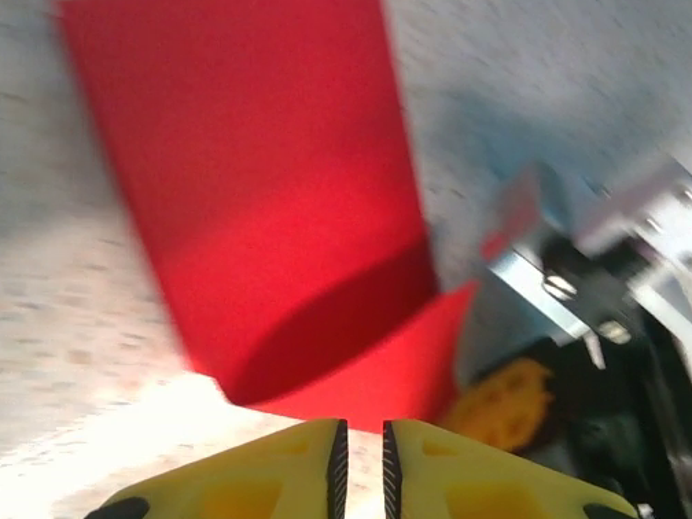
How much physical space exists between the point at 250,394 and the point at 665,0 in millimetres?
247

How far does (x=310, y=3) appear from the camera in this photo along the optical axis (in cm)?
15.4

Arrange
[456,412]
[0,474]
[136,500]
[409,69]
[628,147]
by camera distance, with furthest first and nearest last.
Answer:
1. [628,147]
2. [456,412]
3. [409,69]
4. [0,474]
5. [136,500]

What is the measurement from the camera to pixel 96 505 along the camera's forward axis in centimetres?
15.4

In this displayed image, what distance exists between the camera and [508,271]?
0.456ft

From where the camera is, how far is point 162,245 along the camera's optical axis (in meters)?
0.148

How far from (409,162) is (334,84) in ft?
0.127

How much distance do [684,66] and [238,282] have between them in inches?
9.43

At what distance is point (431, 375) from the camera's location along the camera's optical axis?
20.7 centimetres

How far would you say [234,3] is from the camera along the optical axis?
14.4cm

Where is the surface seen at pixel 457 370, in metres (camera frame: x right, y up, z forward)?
(0.045, -0.044, 0.215)

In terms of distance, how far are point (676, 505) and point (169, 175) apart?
0.166 meters

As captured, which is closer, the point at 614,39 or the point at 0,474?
the point at 0,474

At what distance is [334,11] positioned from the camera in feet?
0.517

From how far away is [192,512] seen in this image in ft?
0.208

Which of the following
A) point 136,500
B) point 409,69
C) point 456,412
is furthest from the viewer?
point 456,412

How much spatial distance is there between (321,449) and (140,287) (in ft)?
0.302

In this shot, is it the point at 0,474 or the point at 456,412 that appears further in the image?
the point at 456,412

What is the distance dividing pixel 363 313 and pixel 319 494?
122mm

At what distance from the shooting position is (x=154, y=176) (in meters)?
0.143

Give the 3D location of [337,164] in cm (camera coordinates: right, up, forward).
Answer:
(-0.3, 3.0, 17.0)

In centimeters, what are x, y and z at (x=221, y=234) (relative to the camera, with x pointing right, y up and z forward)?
(-3.6, 0.7, 15.5)
